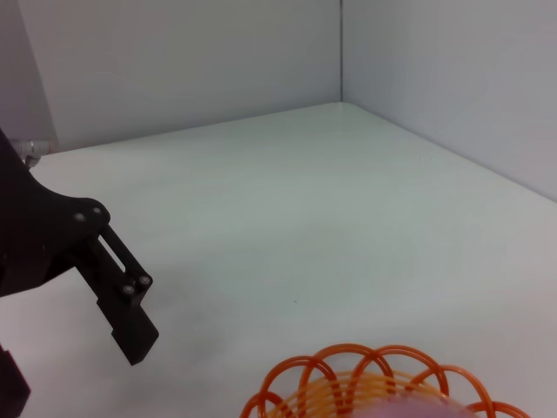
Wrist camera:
[request] What's the depth to the surface at <64, 311> in m?
[reply] 0.377
[request] If I'm looking through this camera, how far away is the surface at <142, 240> in m?
[reply] 0.457
[request] What's the z-distance of the surface at <445, 172> from the camera in m?
[reply] 0.542
[request] distance the surface at <142, 240> and the surface at <445, 172>
Answer in m.
[reply] 0.306
